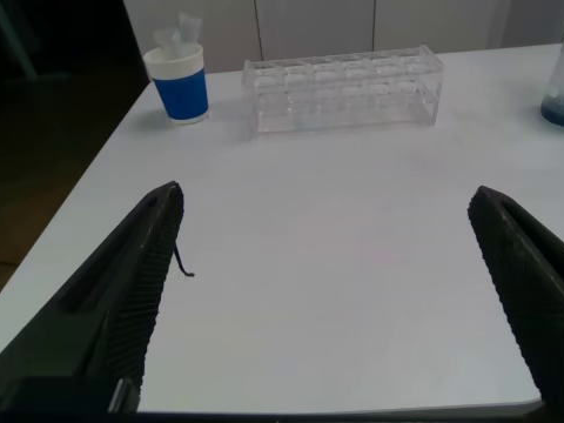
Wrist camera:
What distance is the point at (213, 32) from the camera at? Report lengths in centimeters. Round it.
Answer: around 127 centimeters
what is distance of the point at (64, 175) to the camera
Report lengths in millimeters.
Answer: around 1957 millimeters
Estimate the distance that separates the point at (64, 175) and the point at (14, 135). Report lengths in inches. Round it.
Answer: around 29 inches
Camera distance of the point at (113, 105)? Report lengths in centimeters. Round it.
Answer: around 255 centimeters
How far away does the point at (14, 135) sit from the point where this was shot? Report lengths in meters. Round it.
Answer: around 2.36 meters
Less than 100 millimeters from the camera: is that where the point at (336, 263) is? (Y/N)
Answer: N
